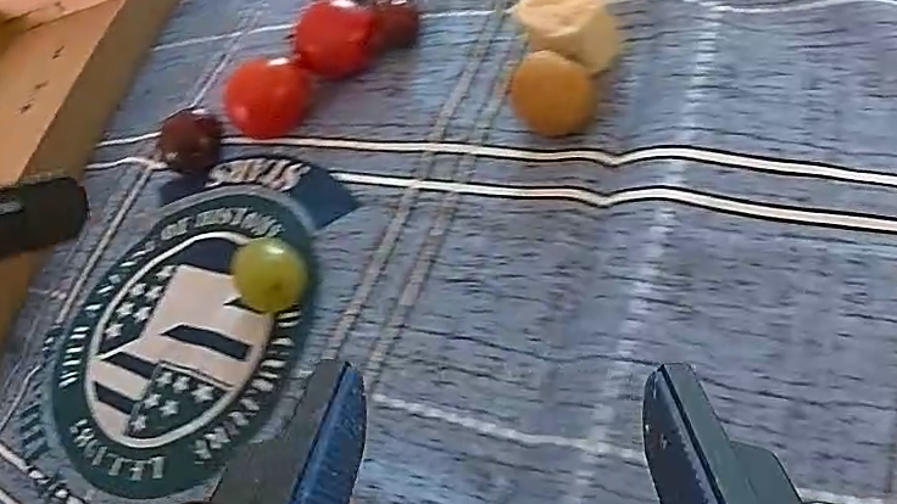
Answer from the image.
<question>Grasp planning: width of the brown fruit at (553, 93) in centimetres? Answer in a sentence.</question>
<answer>The width across the brown fruit at (553, 93) works out to 2.7 centimetres.</answer>
